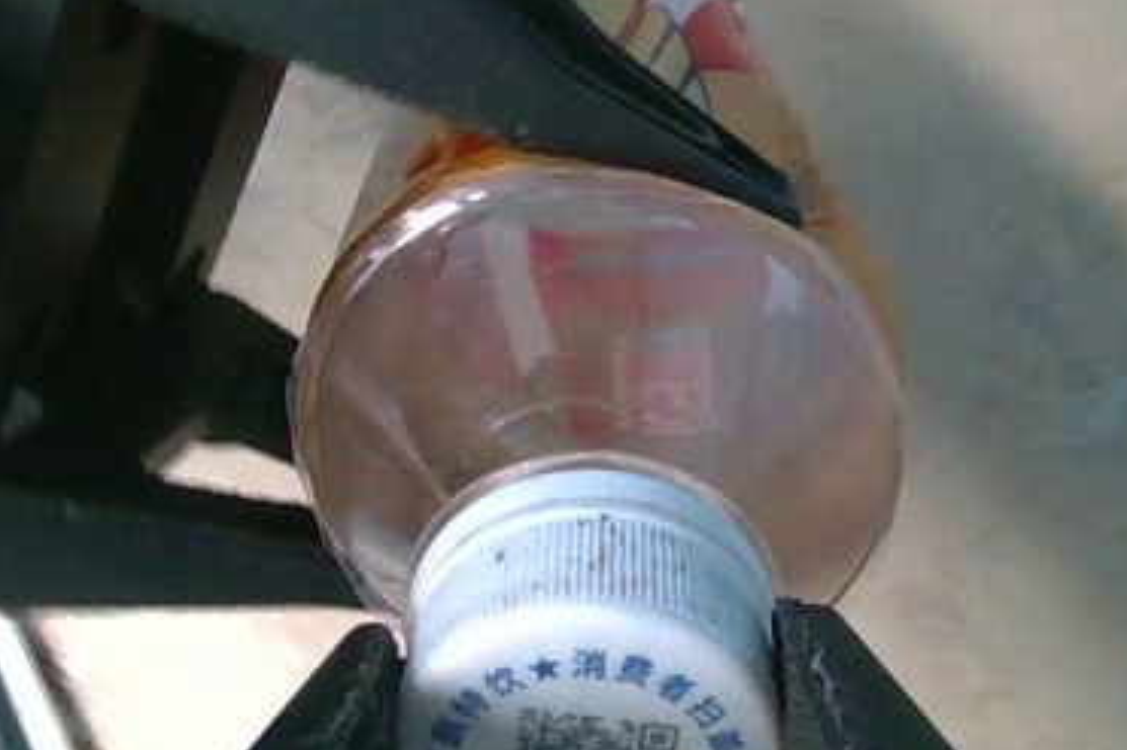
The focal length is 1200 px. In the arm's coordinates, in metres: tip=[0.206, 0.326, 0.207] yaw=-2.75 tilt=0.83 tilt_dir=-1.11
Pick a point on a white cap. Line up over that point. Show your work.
White cap: at (560, 681)
Spot straight below the gripper: (666, 693)
Error right in the picture ≈ -0.001 m
Error up in the picture ≈ 0.000 m
Picture right, in the arm's axes = (cos(yaw), sin(yaw)) = (cos(-2.75), sin(-2.75)) = (-0.924, -0.382)
Picture up, in the arm's axes = (-sin(yaw), cos(yaw)) = (0.382, -0.924)
Move = error right × picture right + error up × picture up = -0.001 × (-0.924, -0.382) + 0.000 × (0.382, -0.924) = (0.001, 0.000) m
New position = tip + move = (0.206, 0.326) + (0.001, 0.000) = (0.207, 0.326) m
Length of the move = √(0.001² + 0.000²) = 0.001 m
Lined up to begin with (within 0.02 m)? 0.001 < 0.02, so yes
